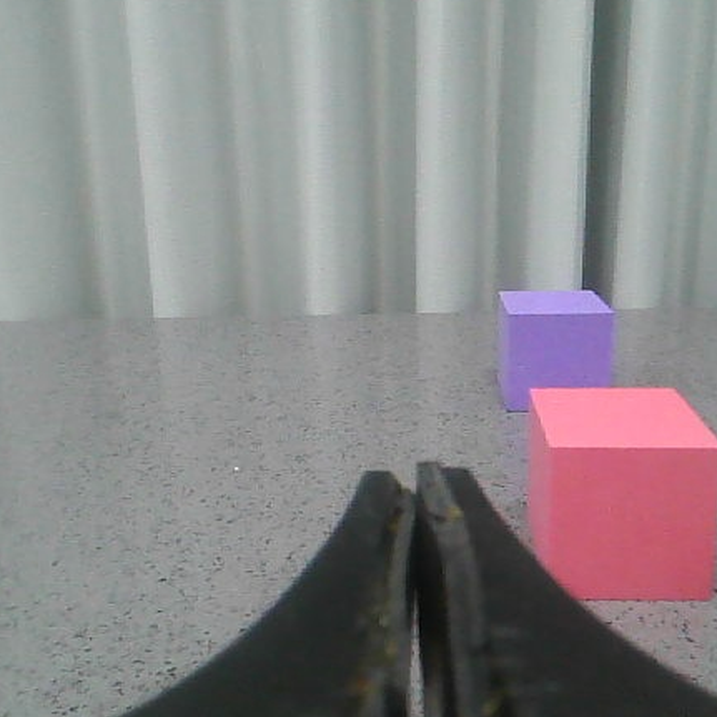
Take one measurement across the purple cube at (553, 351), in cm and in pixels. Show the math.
Physical span ≈ 6.5 cm
Opposite edges: (499, 351), (611, 351)
Span in pixels = 611 - 499 = 112 px
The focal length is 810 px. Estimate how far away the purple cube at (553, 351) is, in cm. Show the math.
Depth = focal length * physical span / span in pixels = 810 * 6.5 / 112 = 47.0 cm
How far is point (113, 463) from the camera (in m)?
0.425
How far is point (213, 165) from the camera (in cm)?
71.2
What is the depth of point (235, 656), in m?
0.070
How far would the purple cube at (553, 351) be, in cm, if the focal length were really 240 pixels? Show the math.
Depth = focal length * physical span / span in pixels = 240 * 6.5 / 112 = 13.9 cm
